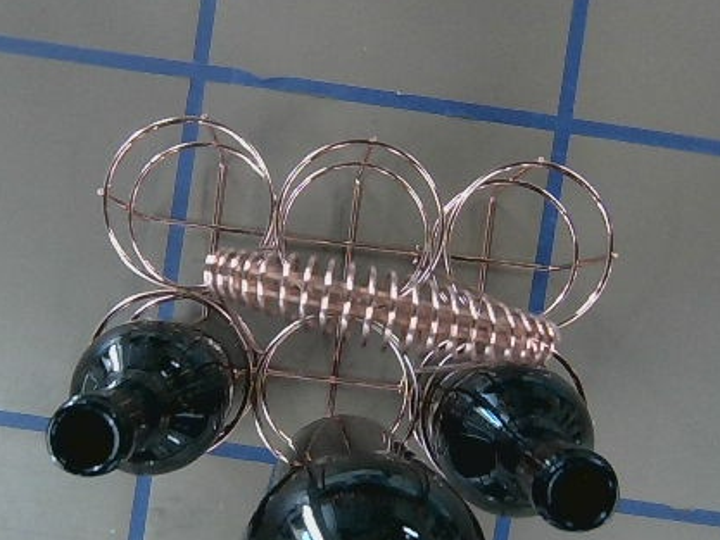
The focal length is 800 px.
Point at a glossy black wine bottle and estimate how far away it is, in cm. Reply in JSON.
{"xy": [145, 409], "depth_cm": 29.4}
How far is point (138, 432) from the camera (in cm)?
28.2
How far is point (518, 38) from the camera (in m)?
0.51
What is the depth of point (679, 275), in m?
0.52
